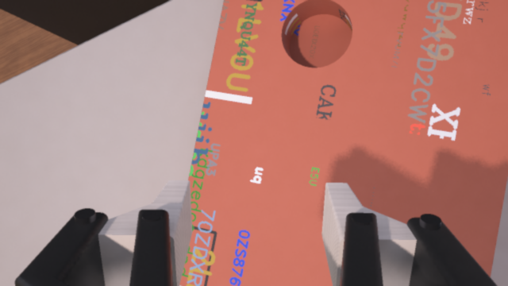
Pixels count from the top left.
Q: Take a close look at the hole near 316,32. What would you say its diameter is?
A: 42 millimetres
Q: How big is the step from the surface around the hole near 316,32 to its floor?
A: 27 millimetres
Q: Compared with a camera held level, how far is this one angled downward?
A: 75 deg
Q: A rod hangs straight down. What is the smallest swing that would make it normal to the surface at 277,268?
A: 0 deg
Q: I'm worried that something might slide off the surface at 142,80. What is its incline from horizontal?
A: 0 deg
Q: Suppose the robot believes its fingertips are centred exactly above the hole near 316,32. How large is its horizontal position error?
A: 96 millimetres
